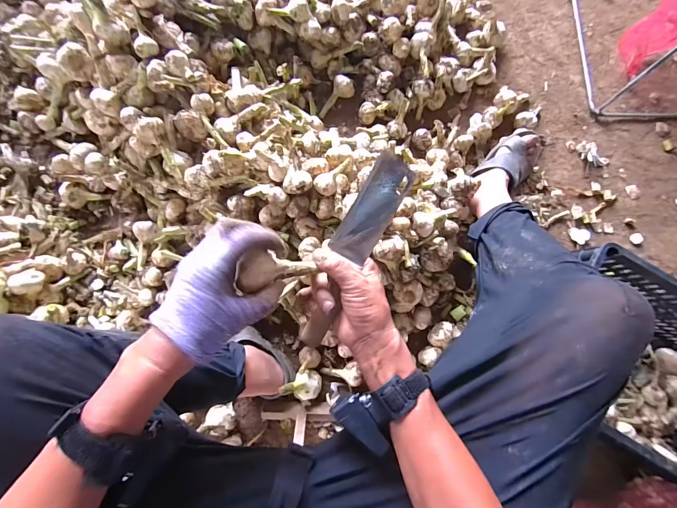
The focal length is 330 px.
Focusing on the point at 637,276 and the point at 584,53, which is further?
the point at 584,53

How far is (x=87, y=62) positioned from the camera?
68.6 cm

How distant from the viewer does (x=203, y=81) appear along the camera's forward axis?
67.0 centimetres

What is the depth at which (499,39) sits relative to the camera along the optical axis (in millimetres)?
869

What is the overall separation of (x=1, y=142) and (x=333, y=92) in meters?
0.803

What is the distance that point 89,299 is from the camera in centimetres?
74.2

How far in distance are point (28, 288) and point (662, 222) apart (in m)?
1.459

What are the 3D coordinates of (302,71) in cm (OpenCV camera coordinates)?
(-8.6, -44.9, 81.2)

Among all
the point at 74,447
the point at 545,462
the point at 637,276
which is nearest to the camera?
the point at 74,447

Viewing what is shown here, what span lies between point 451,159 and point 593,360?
1.903 feet

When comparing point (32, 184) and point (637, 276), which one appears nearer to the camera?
point (637, 276)

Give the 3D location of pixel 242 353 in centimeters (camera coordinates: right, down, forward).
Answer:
(-17.3, 18.2, 59.0)

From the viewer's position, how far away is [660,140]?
836 mm

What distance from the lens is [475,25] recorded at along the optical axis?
0.864m

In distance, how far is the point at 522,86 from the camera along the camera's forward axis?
86.5cm

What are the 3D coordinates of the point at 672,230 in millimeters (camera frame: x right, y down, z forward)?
(849, -58, 803)

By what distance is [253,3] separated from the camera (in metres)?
0.737

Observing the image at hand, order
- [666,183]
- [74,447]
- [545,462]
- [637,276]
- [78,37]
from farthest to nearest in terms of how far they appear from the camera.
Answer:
[666,183]
[78,37]
[637,276]
[545,462]
[74,447]

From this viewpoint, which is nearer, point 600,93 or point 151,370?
point 151,370

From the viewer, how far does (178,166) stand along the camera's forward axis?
66.9 cm

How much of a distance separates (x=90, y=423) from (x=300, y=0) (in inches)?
33.47

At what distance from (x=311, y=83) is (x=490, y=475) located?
87.4cm

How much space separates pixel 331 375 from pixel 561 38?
1074 mm
